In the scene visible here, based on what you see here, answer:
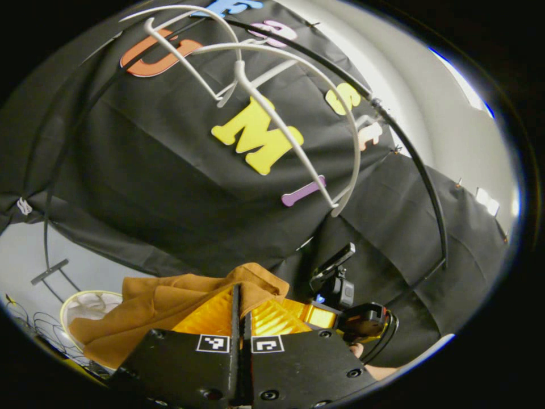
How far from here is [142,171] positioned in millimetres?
581

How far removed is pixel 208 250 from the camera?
0.903 metres

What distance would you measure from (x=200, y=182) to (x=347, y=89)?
0.894 meters

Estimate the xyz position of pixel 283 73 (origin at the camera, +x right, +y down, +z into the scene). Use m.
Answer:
(0.074, -0.627, 0.581)

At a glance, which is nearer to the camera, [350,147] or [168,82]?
[168,82]

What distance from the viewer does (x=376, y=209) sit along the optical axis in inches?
37.81

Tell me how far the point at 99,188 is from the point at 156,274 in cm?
76.4

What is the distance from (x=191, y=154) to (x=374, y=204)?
3.233 feet

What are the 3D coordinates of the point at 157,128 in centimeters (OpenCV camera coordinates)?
(-40.9, -32.6, 51.8)

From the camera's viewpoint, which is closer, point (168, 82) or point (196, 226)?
point (168, 82)

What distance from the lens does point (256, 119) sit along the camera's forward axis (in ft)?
2.091

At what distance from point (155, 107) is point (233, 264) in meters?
0.940

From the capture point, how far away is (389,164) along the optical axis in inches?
36.10

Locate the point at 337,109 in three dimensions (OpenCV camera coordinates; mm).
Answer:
(340, -524, 747)

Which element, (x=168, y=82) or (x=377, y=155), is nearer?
(x=168, y=82)

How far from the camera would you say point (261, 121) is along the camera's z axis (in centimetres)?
64.8

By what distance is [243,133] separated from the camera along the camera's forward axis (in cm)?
65.8

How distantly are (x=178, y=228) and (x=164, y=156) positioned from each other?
0.405 m

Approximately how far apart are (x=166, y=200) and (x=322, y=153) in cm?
76.3

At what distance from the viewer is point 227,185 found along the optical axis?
0.747m

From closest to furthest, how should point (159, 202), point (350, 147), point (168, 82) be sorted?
1. point (168, 82)
2. point (159, 202)
3. point (350, 147)

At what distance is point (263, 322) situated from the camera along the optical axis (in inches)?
3.24

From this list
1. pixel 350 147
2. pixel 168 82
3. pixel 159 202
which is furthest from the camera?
pixel 350 147
